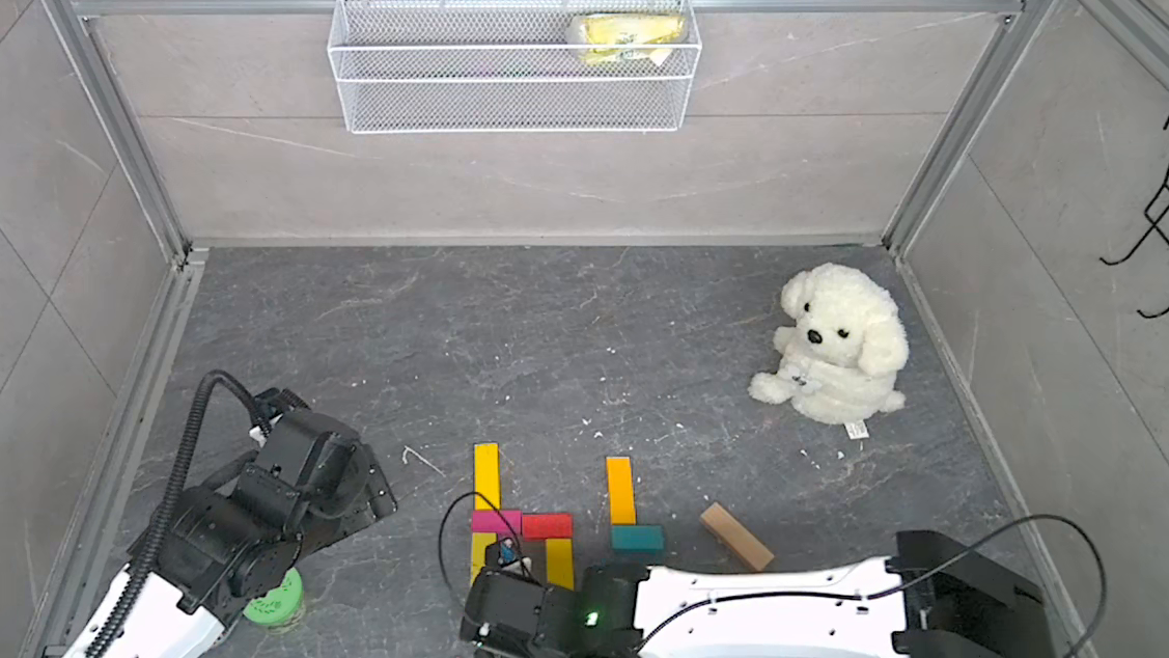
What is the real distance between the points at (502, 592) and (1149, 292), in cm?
76.3
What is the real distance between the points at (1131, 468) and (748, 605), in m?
0.623
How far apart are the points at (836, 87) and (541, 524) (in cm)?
72.1
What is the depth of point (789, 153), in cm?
113.6
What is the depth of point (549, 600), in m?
0.612
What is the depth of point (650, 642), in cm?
52.6
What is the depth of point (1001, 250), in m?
1.025
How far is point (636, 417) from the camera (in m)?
1.027
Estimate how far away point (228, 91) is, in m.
1.059
